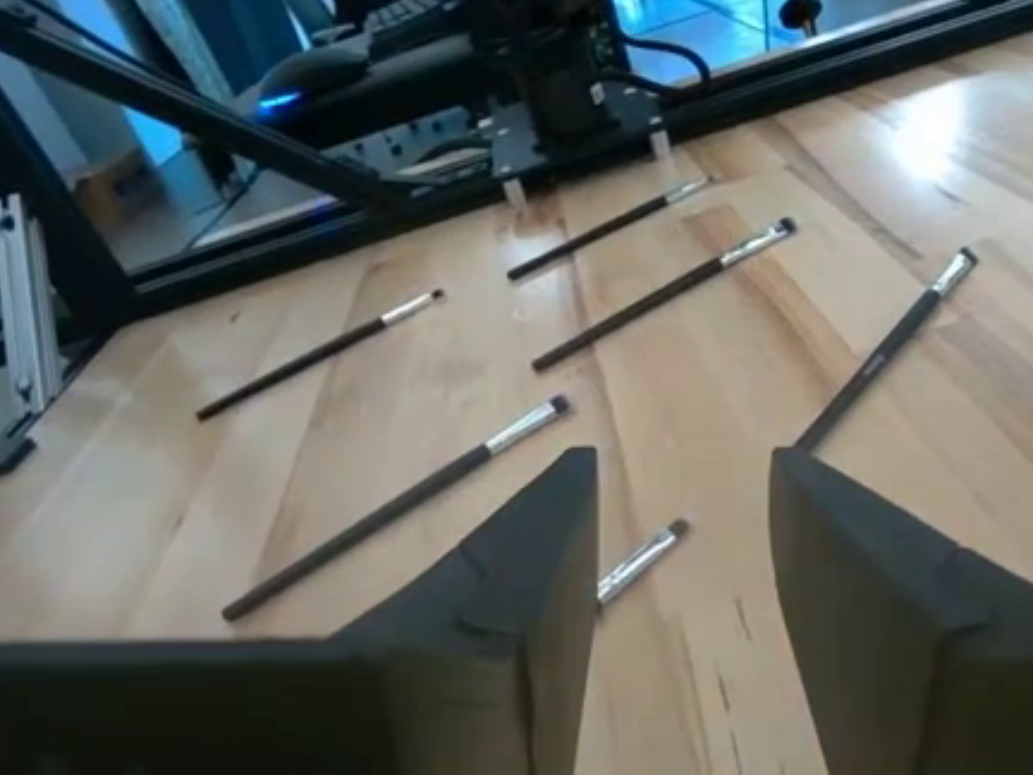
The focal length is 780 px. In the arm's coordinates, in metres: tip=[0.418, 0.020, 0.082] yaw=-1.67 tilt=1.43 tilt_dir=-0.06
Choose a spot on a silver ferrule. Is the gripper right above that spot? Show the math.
Silver ferrule: at (543, 415)
Spot straight below the gripper: below the picture
Offset right in the picture ≈ -0.065 m
Offset up in the picture ≈ 0.166 m
Picture right, in the arm's axes = (cos(yaw), sin(yaw)) = (cos(-1.67), sin(-1.67)) = (-0.099, -0.995)
Picture up, in the arm's axes = (-sin(yaw), cos(yaw)) = (0.995, -0.099)
Move = offset right × picture right + offset up × picture up = -0.065 × (-0.099, -0.995) + 0.166 × (0.995, -0.099) = (0.172, 0.048) m
Goal = tip + move = (0.418, 0.020) + (0.172, 0.048) = (0.590, 0.068) m
Length of the move = √(0.172² + 0.048²) = 0.179 m
Lined up (within 0.02 m)? 0.179 ≥ 0.02, so no
